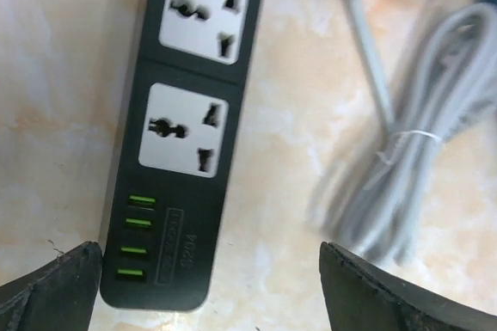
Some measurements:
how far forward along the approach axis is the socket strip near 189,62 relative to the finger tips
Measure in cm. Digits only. 6.1
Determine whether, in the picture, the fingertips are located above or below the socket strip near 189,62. below
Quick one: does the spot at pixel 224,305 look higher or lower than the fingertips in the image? lower
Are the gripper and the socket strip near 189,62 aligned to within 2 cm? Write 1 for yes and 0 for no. 0
